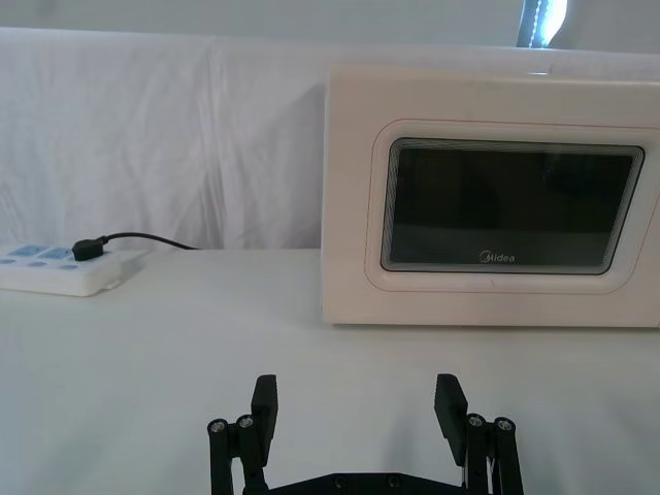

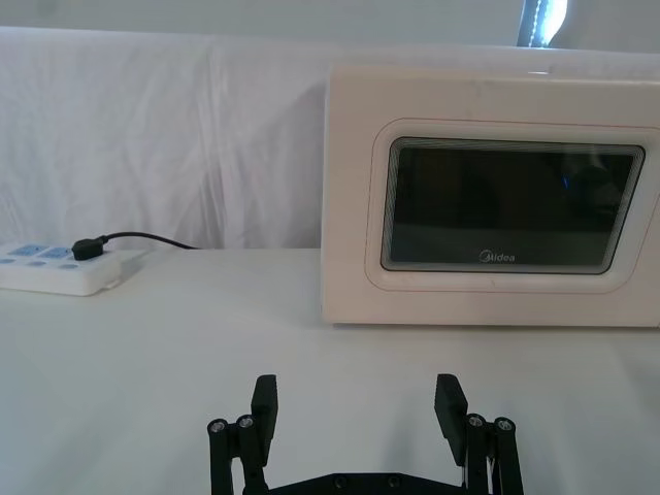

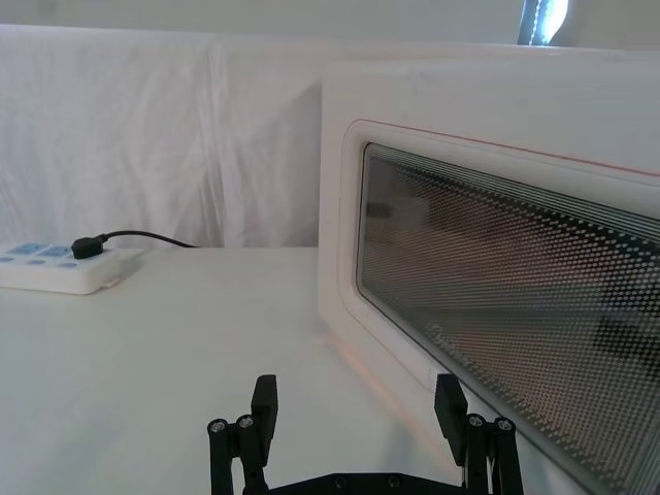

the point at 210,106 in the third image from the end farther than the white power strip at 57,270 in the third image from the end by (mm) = 135
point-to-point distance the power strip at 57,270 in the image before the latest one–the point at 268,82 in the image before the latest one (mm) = 375
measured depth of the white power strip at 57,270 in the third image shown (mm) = 468
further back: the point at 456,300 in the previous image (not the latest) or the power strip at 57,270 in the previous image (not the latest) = power strip at 57,270 in the previous image (not the latest)
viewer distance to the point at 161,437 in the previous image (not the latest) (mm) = 290
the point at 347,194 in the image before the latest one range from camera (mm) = 356
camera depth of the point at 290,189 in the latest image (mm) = 659
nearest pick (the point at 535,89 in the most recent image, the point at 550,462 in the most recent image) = point at 535,89 in the most recent image
